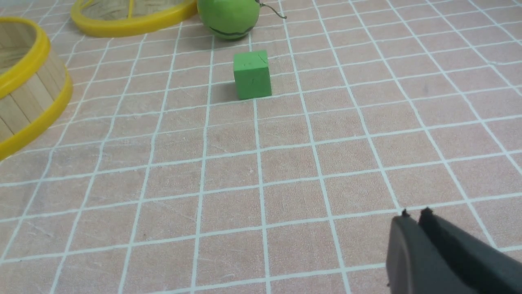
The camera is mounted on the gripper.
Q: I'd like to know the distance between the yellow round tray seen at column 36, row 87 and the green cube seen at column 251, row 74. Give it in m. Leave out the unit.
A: 0.215
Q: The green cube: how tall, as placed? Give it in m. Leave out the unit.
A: 0.033
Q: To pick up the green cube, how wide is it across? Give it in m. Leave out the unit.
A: 0.035
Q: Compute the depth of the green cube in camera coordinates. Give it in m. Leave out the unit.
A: 0.365
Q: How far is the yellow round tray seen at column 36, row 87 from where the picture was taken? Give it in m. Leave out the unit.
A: 0.370
